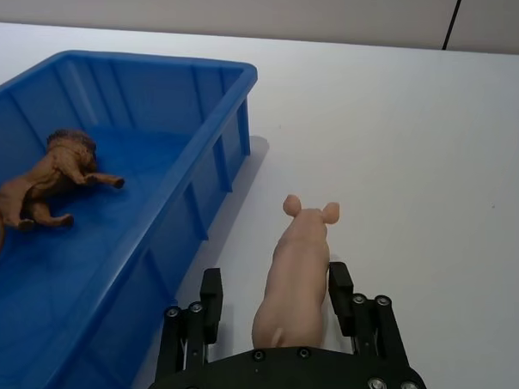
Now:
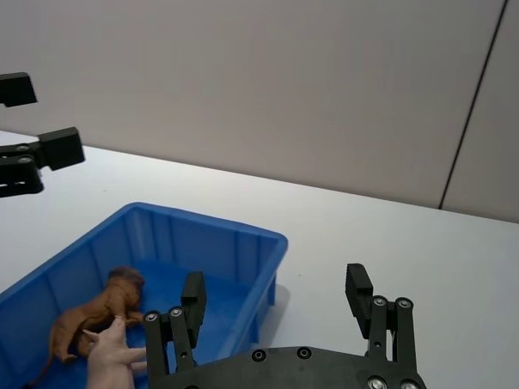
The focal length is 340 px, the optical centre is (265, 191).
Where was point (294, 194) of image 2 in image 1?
[271, 49]
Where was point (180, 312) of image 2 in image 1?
on the gripper
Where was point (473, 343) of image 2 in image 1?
[478, 170]
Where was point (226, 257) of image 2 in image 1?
[187, 105]
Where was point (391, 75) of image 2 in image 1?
out of view
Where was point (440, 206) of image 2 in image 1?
[443, 47]
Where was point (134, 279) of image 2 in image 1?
[81, 138]
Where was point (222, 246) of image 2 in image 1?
[181, 91]
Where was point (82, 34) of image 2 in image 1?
out of view
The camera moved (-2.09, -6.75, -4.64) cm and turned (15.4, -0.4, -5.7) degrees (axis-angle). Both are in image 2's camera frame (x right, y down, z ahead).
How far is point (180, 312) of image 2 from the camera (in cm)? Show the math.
Match in image 1: it moves with the camera, so can't triangulate
Depth by eye: about 14.0 cm
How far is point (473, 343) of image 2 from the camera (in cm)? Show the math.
Match in image 1: (478, 170)
Lens distortion: small
With the camera's turn undone = (478, 170) rotated by (-15.4, 0.4, 5.7) degrees = (484, 285)
Shift in y = 285 - 343 = -58 px
Pixels from centre = 285 - 191 = 94 px
Depth = (focal length * move down - pixels from centre * move ahead) / shift = (340 * (-6.75) - 94 * (-4.64)) / (-58) = (-2295 - (-436.16)) / (-58) = -1858.84 / (-58) = 32.0 cm
